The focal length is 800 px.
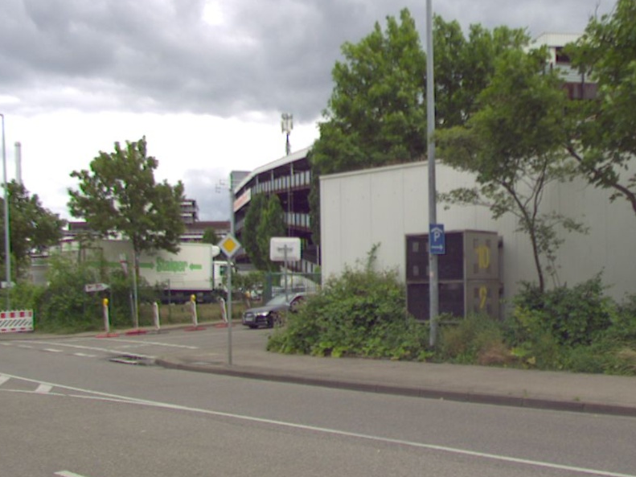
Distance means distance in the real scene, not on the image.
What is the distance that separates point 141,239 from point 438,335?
2734cm

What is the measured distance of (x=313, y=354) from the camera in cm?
1912

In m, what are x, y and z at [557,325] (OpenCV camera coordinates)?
(4.69, 1.64, 15.23)

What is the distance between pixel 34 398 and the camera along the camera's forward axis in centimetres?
1290

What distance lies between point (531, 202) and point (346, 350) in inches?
216

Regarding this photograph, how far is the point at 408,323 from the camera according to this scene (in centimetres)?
1863

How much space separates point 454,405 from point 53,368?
1123 centimetres

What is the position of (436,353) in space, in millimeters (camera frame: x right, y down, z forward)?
(2513, 2349, 16639)

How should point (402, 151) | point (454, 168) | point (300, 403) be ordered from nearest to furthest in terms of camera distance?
1. point (300, 403)
2. point (454, 168)
3. point (402, 151)

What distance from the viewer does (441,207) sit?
797 inches

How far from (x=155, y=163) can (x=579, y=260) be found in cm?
2825

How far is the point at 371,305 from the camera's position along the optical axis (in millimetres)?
19320

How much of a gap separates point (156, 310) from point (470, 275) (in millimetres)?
26892

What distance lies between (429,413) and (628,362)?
14.5 ft

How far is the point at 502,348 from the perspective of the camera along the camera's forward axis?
1519 centimetres

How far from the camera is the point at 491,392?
11.8 metres

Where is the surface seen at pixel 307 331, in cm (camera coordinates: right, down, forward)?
(-23, 225, 1993)

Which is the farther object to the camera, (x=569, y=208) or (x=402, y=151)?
(x=402, y=151)

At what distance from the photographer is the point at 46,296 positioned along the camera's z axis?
3874 cm

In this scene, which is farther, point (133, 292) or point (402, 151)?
point (133, 292)

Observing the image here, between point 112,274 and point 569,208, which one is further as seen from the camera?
point 112,274

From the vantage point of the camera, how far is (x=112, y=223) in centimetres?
3997

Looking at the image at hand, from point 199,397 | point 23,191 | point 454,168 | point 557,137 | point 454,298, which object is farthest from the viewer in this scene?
point 23,191
